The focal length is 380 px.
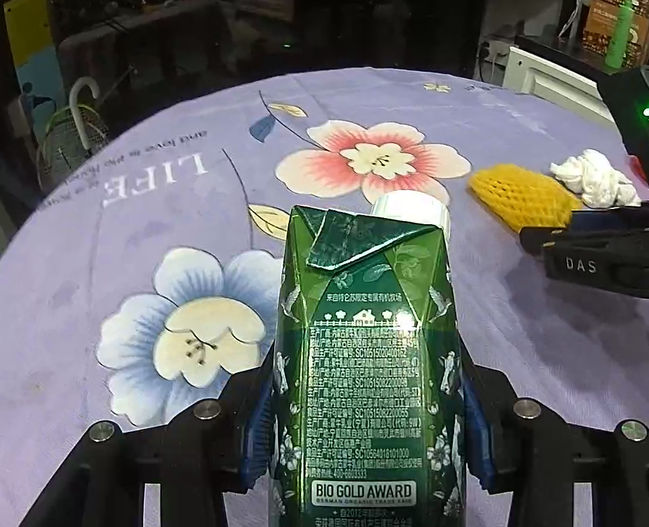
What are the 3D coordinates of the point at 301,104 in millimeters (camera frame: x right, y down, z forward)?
(-30, -181, 401)

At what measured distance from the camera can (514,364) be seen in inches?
7.04

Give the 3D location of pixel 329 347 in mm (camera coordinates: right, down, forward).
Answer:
(1, 19, 84)

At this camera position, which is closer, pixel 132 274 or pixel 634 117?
pixel 634 117

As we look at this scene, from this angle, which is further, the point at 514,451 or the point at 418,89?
the point at 418,89

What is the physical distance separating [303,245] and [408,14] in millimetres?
1567

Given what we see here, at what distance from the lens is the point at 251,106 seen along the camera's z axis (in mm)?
401

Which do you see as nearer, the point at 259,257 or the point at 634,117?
the point at 634,117

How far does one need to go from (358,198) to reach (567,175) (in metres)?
0.195

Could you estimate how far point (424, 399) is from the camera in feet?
0.253

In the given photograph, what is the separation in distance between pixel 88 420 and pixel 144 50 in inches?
56.65

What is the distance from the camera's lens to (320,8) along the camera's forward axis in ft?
4.245

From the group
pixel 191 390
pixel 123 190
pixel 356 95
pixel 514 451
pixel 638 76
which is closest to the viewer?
pixel 514 451

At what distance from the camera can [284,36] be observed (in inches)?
57.12

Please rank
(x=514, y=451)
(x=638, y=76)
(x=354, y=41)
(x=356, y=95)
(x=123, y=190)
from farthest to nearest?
(x=354, y=41) → (x=356, y=95) → (x=123, y=190) → (x=638, y=76) → (x=514, y=451)

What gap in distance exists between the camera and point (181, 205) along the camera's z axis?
0.916 feet

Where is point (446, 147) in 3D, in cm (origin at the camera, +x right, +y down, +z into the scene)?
(11.6, -11.1, 33.3)

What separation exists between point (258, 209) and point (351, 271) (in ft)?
0.633

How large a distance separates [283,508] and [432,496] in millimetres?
33

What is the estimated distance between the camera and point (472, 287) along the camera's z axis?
0.713 feet

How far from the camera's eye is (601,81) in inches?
4.61

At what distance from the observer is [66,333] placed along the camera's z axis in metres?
0.196

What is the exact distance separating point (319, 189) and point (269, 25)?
1.602 meters
